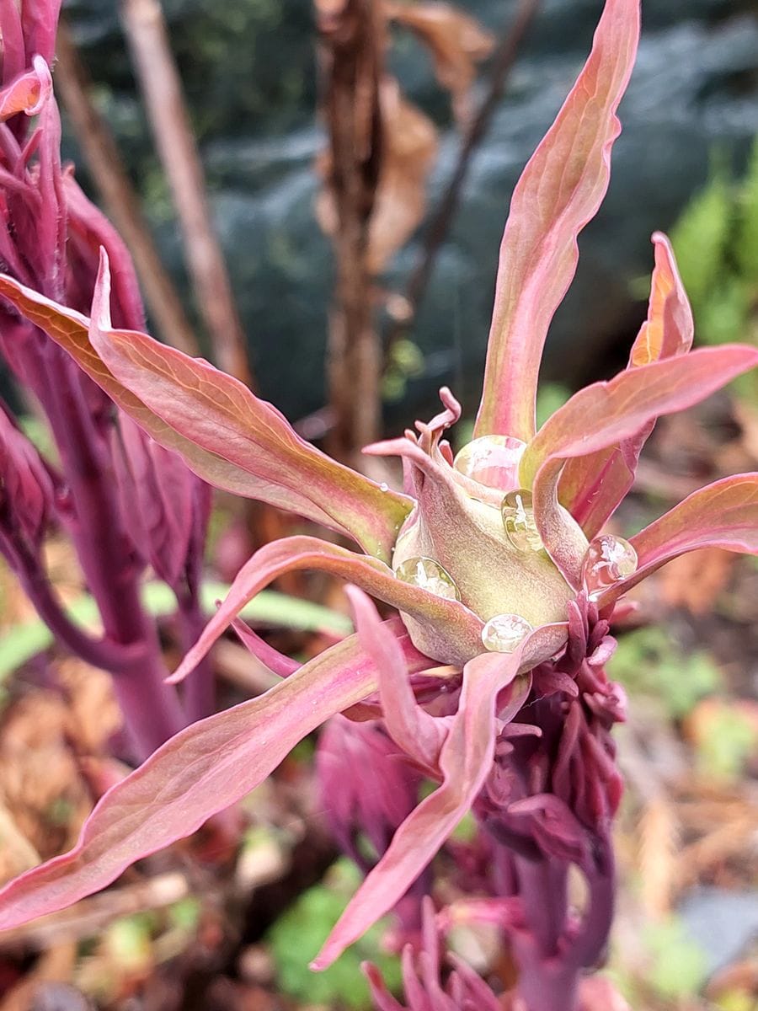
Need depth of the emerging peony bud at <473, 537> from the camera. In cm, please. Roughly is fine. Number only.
13

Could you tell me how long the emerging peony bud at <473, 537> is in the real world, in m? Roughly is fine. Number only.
0.03

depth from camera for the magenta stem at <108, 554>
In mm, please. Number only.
175

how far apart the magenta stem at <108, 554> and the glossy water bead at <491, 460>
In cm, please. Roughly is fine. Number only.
6

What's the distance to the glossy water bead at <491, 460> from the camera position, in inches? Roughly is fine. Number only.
5

